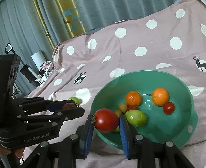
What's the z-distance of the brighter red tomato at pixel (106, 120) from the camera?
Around 4.0 in.

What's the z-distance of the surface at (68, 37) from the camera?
Around 43.9 in.

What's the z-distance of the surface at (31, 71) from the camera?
Around 50.7 in.

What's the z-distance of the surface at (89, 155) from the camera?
Around 6.0 in.

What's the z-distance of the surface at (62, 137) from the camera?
Around 10.0 in.

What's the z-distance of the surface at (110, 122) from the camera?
Around 4.0 in.

